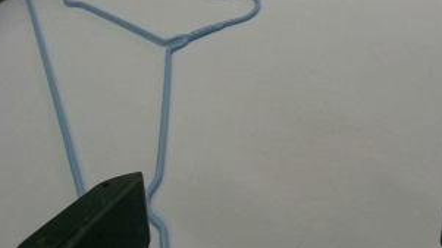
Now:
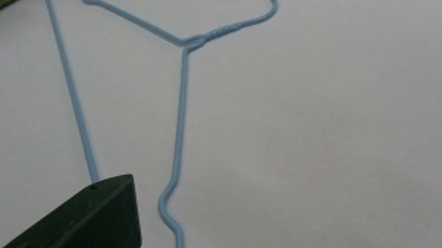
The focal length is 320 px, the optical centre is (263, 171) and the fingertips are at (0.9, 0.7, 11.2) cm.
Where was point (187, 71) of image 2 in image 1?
[170, 70]
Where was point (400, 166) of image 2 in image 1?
[385, 161]
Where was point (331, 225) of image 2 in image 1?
[315, 218]
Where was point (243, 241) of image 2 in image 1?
[227, 236]
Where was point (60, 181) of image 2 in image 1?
[43, 182]
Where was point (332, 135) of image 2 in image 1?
[316, 131]
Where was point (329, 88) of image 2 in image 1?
[313, 85]
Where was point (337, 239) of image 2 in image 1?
[321, 232]
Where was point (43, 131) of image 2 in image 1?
[24, 133]
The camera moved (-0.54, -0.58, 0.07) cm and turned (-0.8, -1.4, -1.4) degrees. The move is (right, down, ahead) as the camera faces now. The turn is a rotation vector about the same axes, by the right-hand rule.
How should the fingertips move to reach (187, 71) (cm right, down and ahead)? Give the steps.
Match in image 1: (170, 70)
Lens distortion: small
With the camera's turn undone = (170, 70) rotated by (0.8, 1.4, 1.4) degrees = (181, 64)
Shift in y = 64 - 71 = -7 px, too small to triangulate
Depth by eye ~ 26.3 cm
Right of the camera = (x - centre x) * depth / focal length = (187 - 263) * 26.3 / 320 = -6.2 cm
Down from the camera = (y - centre y) * depth / focal length = (71 - 171) * 26.3 / 320 = -8.2 cm
Offset = (right, down, depth) - fingertips = (-6.2, -8.2, 26.3) - (0.9, 0.7, 11.2) = (-7.1, -8.9, 15.1) cm
Between the fingers? no
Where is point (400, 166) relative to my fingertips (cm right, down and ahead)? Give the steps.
Match in image 1: (385, 161)
Lens distortion: small
With the camera's turn undone = (385, 161) rotated by (0.8, 1.4, 1.4) degrees = (394, 160)
Shift in x = 394 - 400 = -6 px, too small to triangulate
Depth by eye ~ 20.1 cm
Right of the camera = (x - centre x) * depth / focal length = (400 - 263) * 20.1 / 320 = 8.6 cm
Down from the camera = (y - centre y) * depth / focal length = (166 - 171) * 20.1 / 320 = -0.3 cm
Offset = (right, down, depth) - fingertips = (8.6, -0.3, 20.1) - (0.9, 0.7, 11.2) = (7.7, -1.0, 8.9) cm
Between the fingers? no
